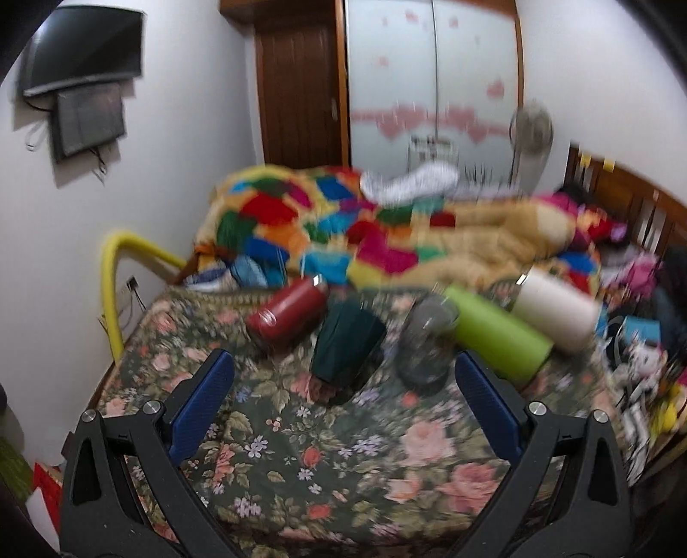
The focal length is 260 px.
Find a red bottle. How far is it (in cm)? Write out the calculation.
Pixel: (296, 308)
Edges: (275, 293), (306, 332)
Span in the image = √((306 − 275)² + (332 − 293)²) = 50 px
True span ≈ 6.7 cm
Distance = focal length × true span ÷ span in the image = 260 × 6.7 ÷ 50 = 34.8 cm
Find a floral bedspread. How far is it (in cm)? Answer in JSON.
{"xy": [387, 471], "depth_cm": 20.1}
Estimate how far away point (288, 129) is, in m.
2.38
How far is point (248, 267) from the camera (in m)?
0.62
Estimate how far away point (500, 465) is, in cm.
18.3
